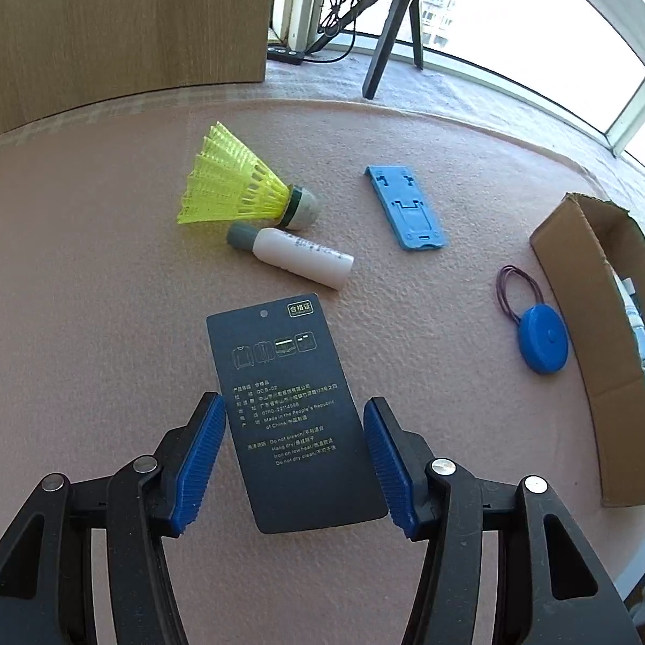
Question: A helper must lay a rope straight from the camera to one object. Which requires the shortest rope, the dark printed card @ [293, 410] or the round blue tape measure @ [543, 339]?
Answer: the dark printed card

Question: After spinning the image half a turn, is the round blue tape measure @ [543, 339] on the right-hand side?
Answer: no

Question: If the robot finishes with the round blue tape measure @ [543, 339] and moves on to the small white bottle @ [293, 255], is its sideways motion in the image to the right or left?
Answer: left

